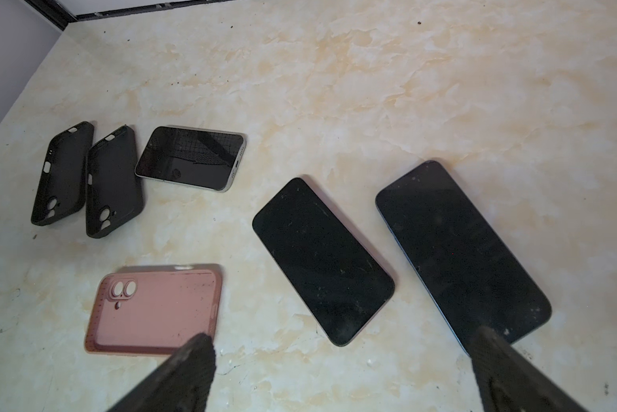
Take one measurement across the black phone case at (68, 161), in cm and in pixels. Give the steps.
True span ~ 15.4 cm
Edge pixels: (55, 221), (77, 124)
Span in the image = sqrt((77 - 55)**2 + (221 - 124)**2) = 99 px
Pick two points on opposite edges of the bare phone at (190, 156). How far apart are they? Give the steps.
True span ~ 7.1 cm
Edge pixels: (185, 184), (195, 129)
Span in the image = sqrt((195 - 185)**2 + (184 - 129)**2) = 56 px
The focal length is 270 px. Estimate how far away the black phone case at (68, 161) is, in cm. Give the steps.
Depth = focal length * true span / span in the image = 270 * 15.4 / 99 = 42.0 cm
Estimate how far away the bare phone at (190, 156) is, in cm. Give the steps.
Depth = focal length * true span / span in the image = 270 * 7.1 / 56 = 34.2 cm
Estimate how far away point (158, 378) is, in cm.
7.1
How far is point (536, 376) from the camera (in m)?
0.068
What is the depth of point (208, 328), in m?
0.257
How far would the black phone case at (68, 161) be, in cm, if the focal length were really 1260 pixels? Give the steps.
Depth = focal length * true span / span in the image = 1260 * 15.4 / 99 = 196.0 cm
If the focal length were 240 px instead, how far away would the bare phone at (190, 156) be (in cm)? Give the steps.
Depth = focal length * true span / span in the image = 240 * 7.1 / 56 = 30.4 cm
